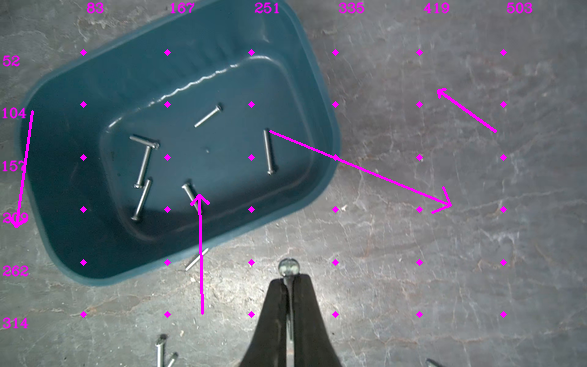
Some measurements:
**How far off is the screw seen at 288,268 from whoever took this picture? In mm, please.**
The camera is 96 mm from the screw seen at 288,268.

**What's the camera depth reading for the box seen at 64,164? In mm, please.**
187 mm.

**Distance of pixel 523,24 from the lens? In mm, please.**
Roughly 201 mm.

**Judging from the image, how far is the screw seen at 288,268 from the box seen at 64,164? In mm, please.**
Best guess: 230 mm.

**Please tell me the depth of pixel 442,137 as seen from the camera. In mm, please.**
205 mm from the camera.

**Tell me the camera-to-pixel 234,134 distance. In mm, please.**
Its depth is about 215 mm.

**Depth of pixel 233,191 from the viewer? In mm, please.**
Estimated at 214 mm.

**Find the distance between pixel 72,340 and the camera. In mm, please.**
It's about 229 mm away.

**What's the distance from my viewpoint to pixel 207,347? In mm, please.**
About 218 mm.

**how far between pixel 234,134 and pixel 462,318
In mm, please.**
Somewhere around 284 mm.

